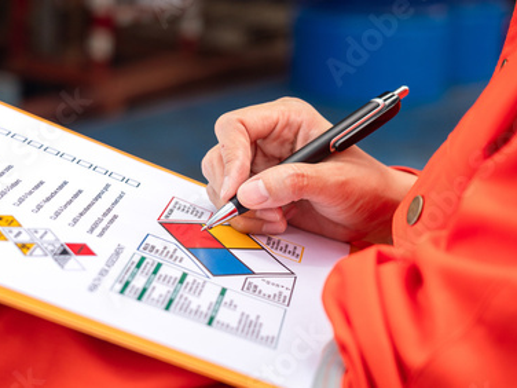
Comparing the pen with the point at (516,246), the object at greater depth is the pen.
Measured from the camera, the point at (370,266) is 16.4in away.
The depth of the point at (297,310) is 17.7in.
Straight-line distance, the pen at (330,142) to the point at (516,246): 6.3in.
Looking through the camera, the point at (325,216) is about 21.5in away.
The point at (297,310) and the point at (325,216) sit about 4.2in from each other.
